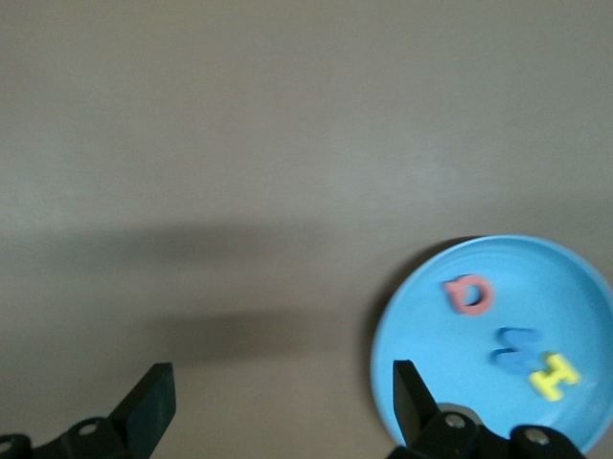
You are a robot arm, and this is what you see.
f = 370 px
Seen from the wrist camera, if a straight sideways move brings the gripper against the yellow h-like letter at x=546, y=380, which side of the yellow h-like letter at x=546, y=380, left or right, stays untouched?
Right
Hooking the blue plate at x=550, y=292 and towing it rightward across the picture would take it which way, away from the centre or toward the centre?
Away from the centre
